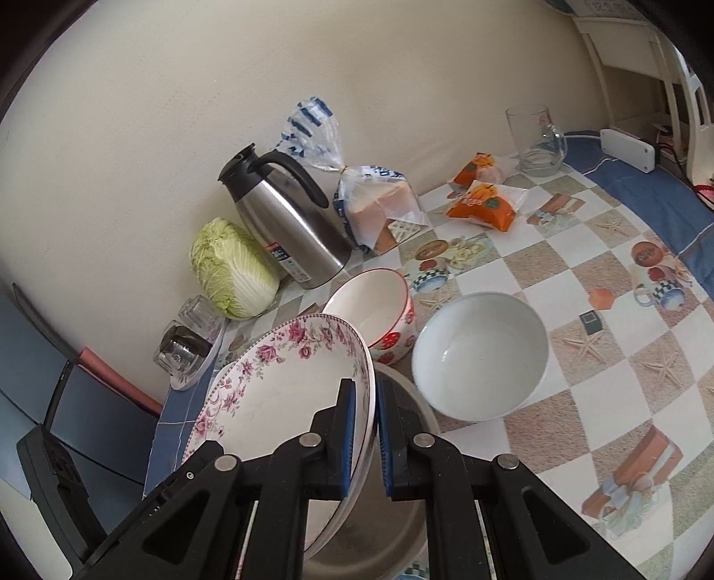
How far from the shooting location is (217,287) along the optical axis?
468 mm

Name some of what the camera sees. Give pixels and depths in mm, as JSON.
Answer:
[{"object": "white bowl", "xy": [482, 353], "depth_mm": 233}, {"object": "red-rimmed bowl", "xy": [379, 308], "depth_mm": 354}]

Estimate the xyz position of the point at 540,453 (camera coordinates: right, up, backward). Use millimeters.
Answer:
(144, -112, -166)

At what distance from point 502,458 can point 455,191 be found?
49.5cm

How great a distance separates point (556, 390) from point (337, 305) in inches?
10.31

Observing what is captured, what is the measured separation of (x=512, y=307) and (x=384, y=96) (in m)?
0.434

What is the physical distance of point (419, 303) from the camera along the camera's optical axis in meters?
0.341

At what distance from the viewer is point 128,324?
799mm

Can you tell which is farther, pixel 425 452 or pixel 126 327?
pixel 126 327

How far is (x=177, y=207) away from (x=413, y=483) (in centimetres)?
70.7

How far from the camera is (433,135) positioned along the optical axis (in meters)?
0.433

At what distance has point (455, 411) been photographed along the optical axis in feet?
0.654

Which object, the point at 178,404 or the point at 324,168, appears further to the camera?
the point at 178,404

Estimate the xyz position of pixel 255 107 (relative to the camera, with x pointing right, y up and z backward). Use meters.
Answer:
(-0.202, 0.391, -0.379)

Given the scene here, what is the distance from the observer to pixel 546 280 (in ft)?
0.832

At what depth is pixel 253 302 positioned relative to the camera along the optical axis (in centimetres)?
51.4

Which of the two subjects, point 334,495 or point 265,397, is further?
point 265,397

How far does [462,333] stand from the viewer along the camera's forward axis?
243 mm
